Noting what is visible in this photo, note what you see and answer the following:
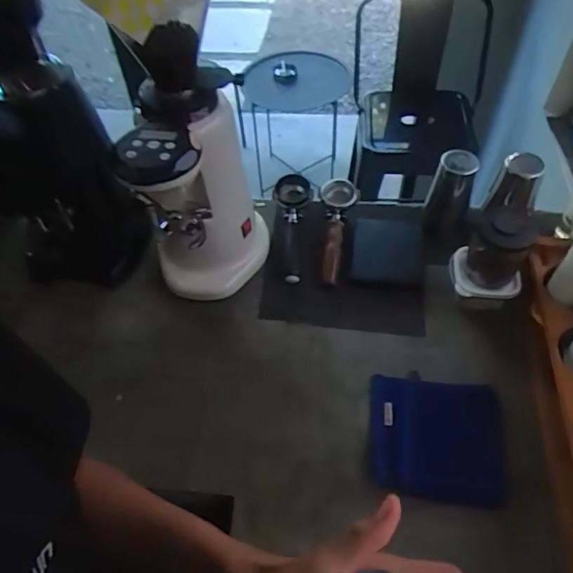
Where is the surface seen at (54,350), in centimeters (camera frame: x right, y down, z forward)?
(-38.1, 10.6, 83.6)

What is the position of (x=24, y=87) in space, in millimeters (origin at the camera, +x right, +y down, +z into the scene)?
(-373, -284, 726)

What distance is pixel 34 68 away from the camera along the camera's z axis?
734 millimetres

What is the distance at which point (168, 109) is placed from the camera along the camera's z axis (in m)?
0.72

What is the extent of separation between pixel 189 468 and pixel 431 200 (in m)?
0.67

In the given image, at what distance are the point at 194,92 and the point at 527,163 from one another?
1.832ft

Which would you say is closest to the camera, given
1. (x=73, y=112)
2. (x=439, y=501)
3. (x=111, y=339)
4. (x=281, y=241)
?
(x=439, y=501)

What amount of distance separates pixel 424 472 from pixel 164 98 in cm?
64.4

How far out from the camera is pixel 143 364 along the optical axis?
858 millimetres

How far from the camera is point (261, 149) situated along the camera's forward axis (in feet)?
8.71

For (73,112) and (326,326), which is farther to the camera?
(326,326)

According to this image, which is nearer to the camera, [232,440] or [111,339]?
[232,440]

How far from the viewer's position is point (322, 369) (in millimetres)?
850

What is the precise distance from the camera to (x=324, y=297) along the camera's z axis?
0.91 m

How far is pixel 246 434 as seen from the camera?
2.606ft

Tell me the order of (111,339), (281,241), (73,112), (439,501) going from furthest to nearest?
(281,241), (111,339), (73,112), (439,501)

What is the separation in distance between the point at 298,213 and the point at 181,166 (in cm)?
39.9

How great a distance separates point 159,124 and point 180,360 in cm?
39.1

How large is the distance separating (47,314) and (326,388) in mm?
487

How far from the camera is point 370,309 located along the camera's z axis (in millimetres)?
899

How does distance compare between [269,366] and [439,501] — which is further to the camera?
[269,366]

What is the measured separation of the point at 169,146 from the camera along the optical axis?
0.66 m

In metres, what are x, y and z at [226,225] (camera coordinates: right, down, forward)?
(-0.100, -0.102, 0.847)
